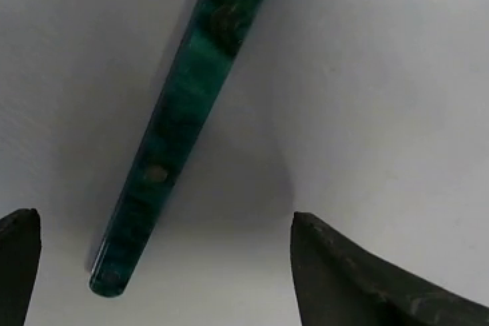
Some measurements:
The side offset from the fingertips to the green-handled knife near <178, 106> works out to 0.2 in right.
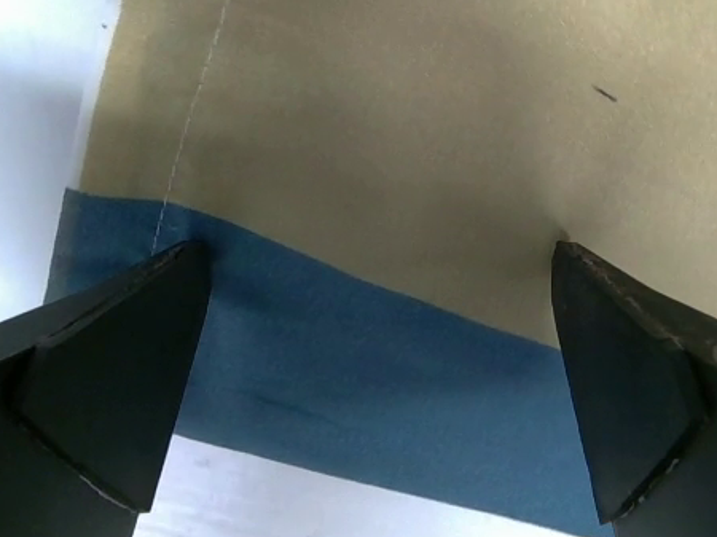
The side offset from the fingertips to the placemat near <507, 35> works out to 1.1 in right.
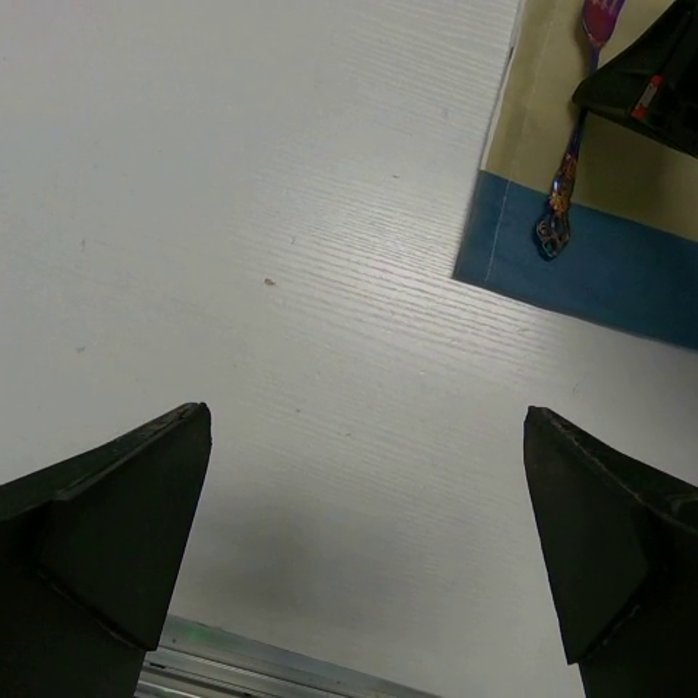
The side offset from the fingertips to the silver rail near <265, 669> works out to 2.6 in left.
